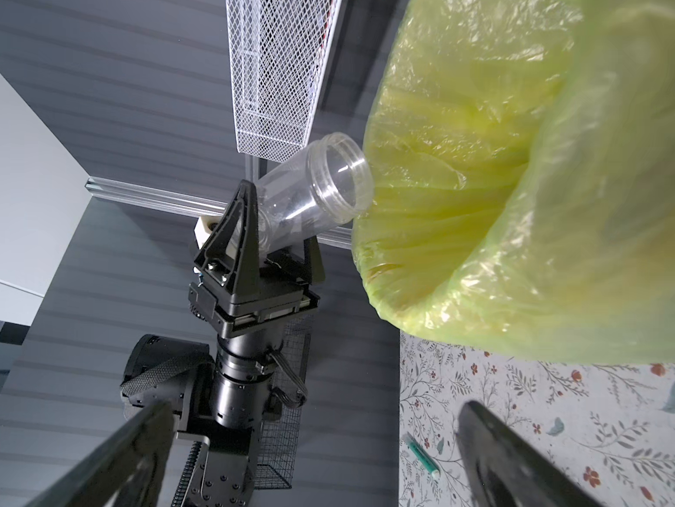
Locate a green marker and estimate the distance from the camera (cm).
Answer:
(420, 455), 61.6 cm

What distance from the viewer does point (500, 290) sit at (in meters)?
0.119

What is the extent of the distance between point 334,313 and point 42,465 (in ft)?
2.343

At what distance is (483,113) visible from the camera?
263 mm

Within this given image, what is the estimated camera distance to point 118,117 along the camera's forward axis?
576 millimetres

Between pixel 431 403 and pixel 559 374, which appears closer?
pixel 559 374

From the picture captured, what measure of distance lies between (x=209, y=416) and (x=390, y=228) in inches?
9.11

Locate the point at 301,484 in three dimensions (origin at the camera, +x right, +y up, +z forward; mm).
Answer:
(-88, -511, 696)

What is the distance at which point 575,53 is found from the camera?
0.094 meters

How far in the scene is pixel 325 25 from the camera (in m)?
0.279

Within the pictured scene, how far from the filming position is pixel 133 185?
792 millimetres

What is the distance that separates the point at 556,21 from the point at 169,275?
0.852 m

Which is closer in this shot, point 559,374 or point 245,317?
point 245,317

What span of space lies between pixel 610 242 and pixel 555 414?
0.371 m

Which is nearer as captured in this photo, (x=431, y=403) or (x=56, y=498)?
(x=56, y=498)

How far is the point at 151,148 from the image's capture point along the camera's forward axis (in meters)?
0.652

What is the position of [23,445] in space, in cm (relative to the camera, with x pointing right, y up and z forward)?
(-66.8, -38.1, 57.7)

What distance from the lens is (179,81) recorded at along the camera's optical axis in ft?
1.628
